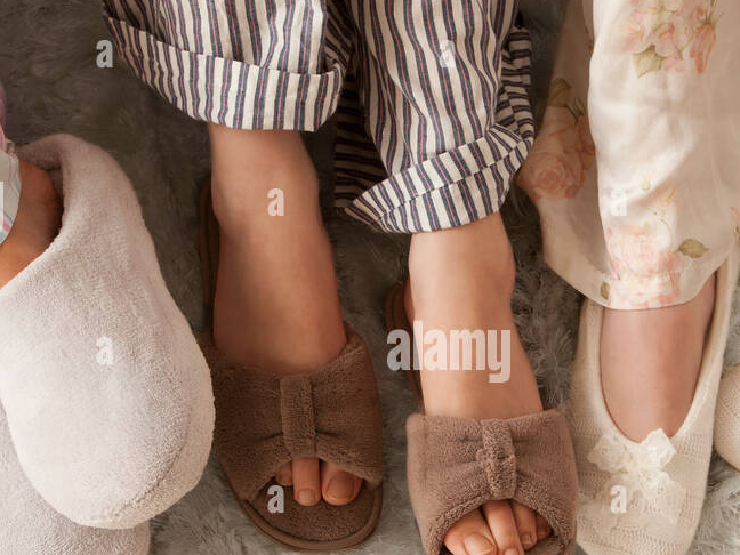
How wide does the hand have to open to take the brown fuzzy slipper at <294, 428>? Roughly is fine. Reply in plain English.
Maybe 94 mm.
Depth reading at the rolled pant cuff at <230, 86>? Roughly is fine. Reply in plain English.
It's about 802 mm away.
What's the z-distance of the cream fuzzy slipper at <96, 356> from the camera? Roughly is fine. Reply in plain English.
It's 780 mm away.
